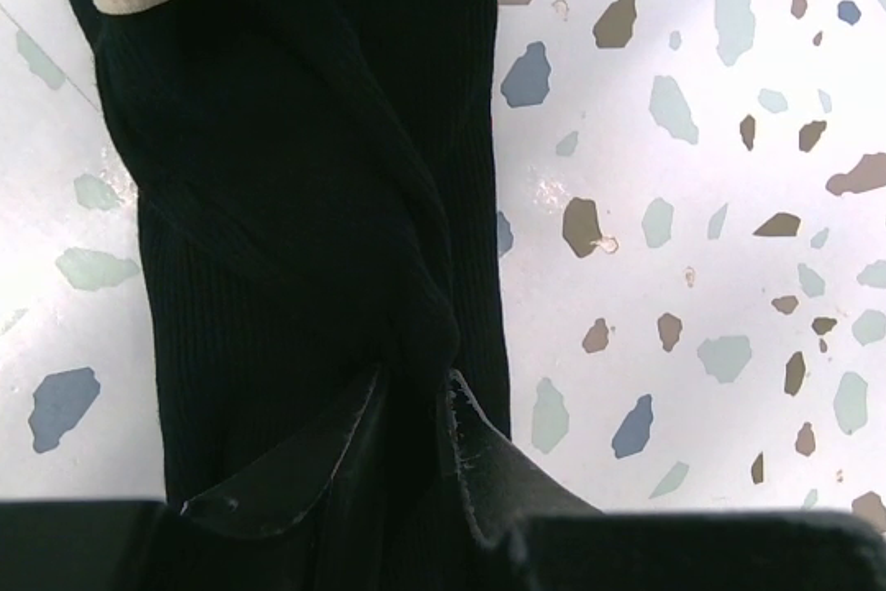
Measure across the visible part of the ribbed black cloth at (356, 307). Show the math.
Real span ≈ 8.2 cm
Edges: (152, 314), (498, 303)
Span in pixels = √((498 - 152)² + (314 - 303)²) = 346 px
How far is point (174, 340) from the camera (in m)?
0.140
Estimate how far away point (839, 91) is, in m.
0.203
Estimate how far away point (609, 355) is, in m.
0.181
